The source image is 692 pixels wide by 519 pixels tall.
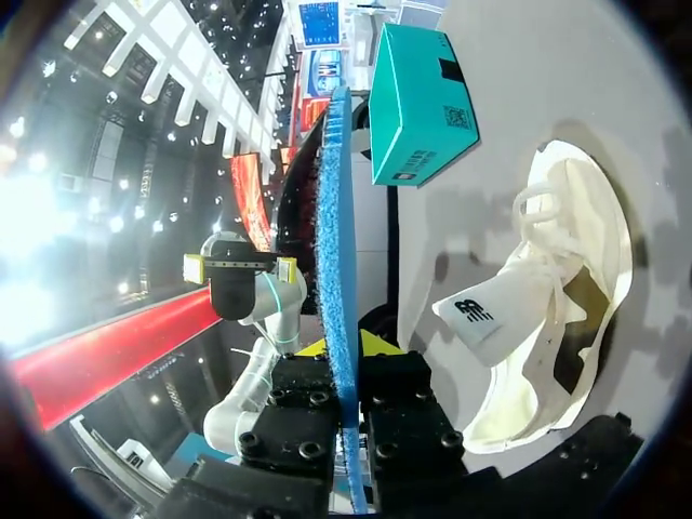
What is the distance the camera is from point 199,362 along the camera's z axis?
175.65 inches

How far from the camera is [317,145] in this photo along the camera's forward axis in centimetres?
262.5

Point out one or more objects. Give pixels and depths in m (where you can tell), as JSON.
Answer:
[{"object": "insole", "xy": [336, 248], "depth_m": 0.056}, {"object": "shoe", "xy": [551, 324]}]

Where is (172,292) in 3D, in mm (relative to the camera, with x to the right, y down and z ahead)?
(-4113, 1005, 4047)

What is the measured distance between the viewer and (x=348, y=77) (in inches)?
191.34

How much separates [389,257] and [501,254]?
237.0 cm

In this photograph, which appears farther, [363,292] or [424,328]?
[363,292]

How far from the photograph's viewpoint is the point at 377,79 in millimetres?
510

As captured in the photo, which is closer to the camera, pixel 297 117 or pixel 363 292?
pixel 363 292

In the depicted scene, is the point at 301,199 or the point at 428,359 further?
the point at 301,199

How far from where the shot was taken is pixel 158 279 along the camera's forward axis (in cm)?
369.1

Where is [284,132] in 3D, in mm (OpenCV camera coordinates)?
(-1886, -3327, 5774)

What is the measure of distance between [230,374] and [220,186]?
5.571m

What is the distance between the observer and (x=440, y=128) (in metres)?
0.307

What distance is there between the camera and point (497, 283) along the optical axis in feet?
0.419

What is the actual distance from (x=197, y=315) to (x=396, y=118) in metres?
5.825

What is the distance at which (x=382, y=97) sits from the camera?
0.598 metres

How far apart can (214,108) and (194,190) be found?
2485mm
